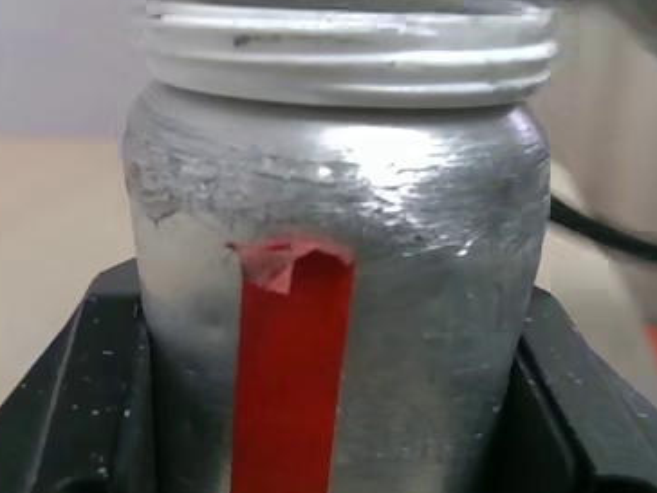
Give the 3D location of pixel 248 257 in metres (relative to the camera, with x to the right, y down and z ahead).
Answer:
(-0.007, 0.001, 0.060)

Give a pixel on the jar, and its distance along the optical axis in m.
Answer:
(336,251), 0.058 m

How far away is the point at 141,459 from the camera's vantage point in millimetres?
66

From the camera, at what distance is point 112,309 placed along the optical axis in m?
0.07

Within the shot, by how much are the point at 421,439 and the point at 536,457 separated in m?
0.01

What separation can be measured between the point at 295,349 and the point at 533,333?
0.03 m

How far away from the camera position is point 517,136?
0.07 metres

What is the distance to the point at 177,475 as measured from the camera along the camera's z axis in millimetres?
74

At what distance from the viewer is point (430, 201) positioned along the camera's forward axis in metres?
0.06

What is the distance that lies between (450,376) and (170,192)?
0.03 m

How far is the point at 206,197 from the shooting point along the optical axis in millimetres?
60

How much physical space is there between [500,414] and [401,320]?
0.76 inches

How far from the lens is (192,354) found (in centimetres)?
6.7

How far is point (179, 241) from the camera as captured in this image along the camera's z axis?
0.06 metres

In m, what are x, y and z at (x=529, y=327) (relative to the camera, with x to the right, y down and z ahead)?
(0.021, 0.008, 0.078)
